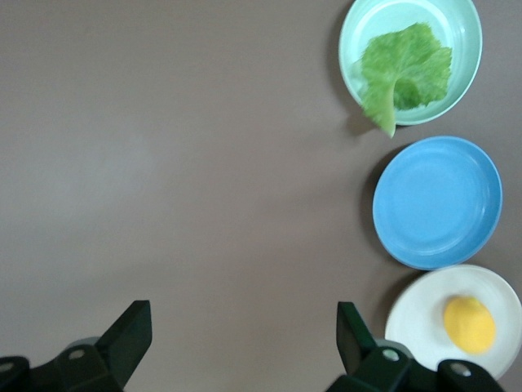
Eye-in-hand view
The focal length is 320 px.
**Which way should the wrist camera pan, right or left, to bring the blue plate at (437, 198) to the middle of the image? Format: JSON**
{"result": "right"}

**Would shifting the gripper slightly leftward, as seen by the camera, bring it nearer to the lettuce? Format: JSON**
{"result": "no"}

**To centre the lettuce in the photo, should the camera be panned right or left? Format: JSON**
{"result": "right"}

